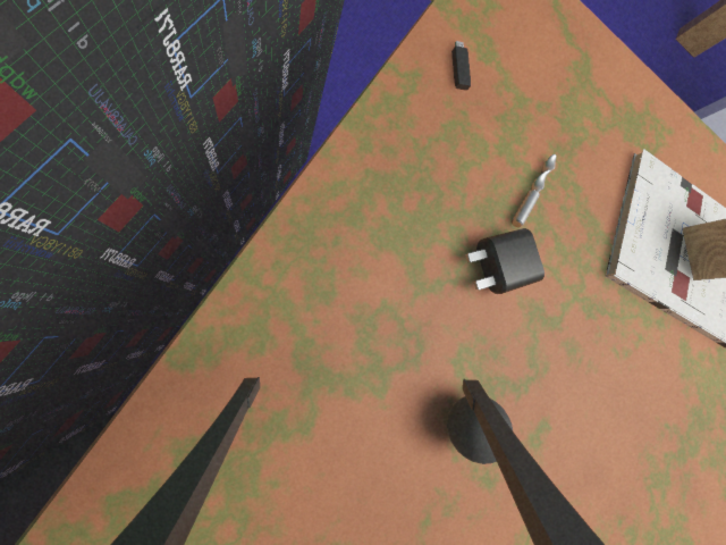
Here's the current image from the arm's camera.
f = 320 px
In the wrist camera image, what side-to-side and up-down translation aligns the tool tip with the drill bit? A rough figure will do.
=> Right by 0.15 m and up by 0.08 m
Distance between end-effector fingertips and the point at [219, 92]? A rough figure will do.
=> 0.35 m
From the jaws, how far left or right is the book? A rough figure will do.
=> Right by 0.29 m
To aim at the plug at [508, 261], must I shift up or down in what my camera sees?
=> Up
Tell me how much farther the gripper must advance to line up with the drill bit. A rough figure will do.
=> 0.16 m
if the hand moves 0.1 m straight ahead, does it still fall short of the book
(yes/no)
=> Yes
